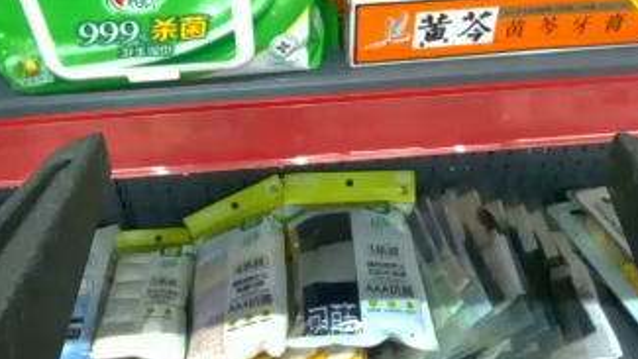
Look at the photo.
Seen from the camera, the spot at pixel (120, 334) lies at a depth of 0.682 meters.
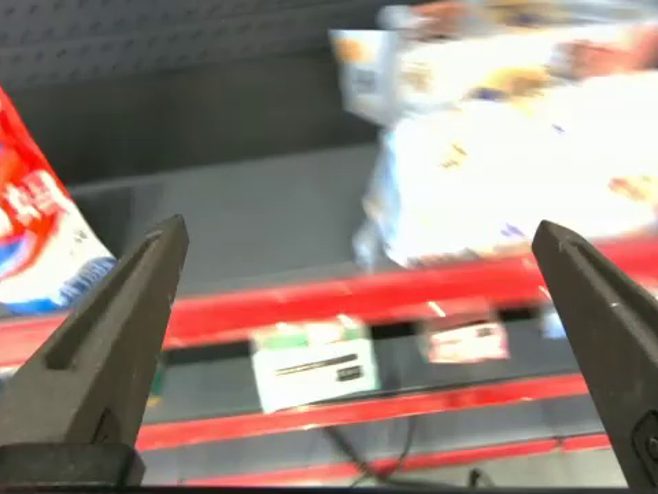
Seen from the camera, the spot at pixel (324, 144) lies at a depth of 0.428 meters.
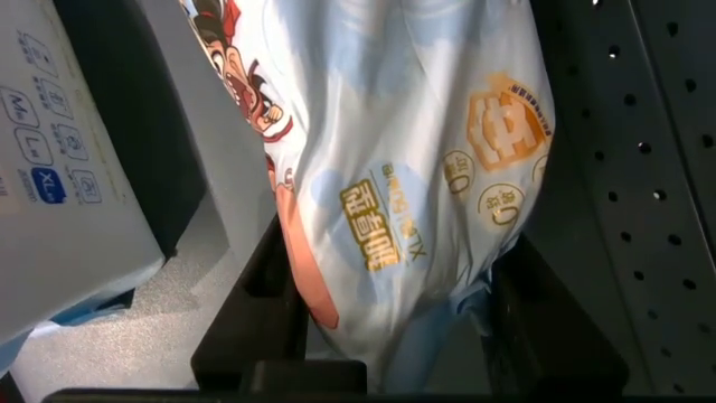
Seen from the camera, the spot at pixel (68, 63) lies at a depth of 0.128 meters.
